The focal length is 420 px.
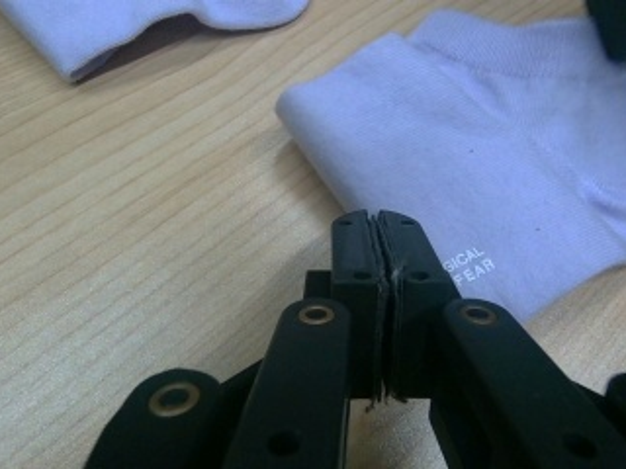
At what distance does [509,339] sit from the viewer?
59 millimetres

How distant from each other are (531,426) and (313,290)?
0.043m

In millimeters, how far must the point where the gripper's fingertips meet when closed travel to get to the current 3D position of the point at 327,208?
19

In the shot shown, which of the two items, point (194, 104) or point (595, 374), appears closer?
point (595, 374)

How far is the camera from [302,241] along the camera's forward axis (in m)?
0.114

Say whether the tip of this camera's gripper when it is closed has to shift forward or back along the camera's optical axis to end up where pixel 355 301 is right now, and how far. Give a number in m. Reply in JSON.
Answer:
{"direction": "back", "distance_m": 0.040}

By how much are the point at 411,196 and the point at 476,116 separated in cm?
2.8

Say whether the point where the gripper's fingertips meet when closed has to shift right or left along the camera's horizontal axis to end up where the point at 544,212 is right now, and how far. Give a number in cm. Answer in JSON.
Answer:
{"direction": "right", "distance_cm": 3.7}

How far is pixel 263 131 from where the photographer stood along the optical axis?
13.0 centimetres

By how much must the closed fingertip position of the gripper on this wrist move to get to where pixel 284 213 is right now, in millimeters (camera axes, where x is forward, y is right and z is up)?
(6, -23, 12)

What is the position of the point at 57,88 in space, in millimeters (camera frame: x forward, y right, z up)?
(134, -79, 45)

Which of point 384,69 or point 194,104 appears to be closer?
point 384,69

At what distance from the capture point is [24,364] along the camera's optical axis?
9.7cm

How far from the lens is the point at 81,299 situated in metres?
0.104

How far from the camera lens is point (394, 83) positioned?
10.2 centimetres

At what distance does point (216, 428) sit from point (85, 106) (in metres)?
0.114

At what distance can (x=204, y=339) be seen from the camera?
101 mm

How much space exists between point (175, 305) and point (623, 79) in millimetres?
161

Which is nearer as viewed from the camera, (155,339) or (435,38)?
(155,339)

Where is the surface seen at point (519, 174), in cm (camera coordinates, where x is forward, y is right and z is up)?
(9.7, 4.8, 1.4)

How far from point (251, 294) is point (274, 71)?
7.8cm

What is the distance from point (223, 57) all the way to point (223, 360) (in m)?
0.100

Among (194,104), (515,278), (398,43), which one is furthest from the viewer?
(194,104)

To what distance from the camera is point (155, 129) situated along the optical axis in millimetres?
129

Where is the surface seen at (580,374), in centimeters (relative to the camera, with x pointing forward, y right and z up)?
(10.0, 6.5, -3.4)

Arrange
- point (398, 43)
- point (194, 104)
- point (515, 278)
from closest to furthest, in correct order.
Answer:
point (515, 278)
point (398, 43)
point (194, 104)

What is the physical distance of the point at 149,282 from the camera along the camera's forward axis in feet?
0.351
